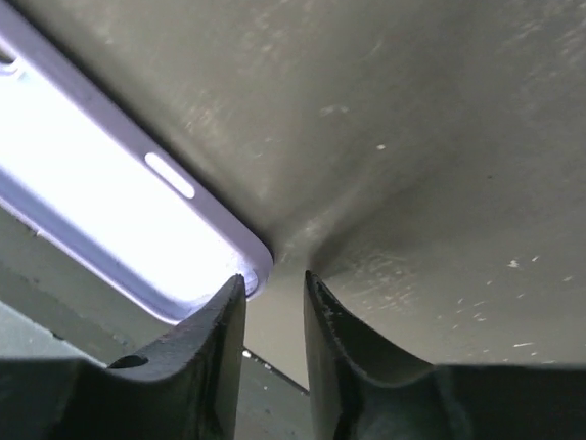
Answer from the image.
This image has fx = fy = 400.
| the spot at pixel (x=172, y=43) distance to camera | 10.6 centimeters |
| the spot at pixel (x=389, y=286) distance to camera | 14.3 centimeters |
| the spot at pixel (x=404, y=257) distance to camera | 13.2 centimeters |
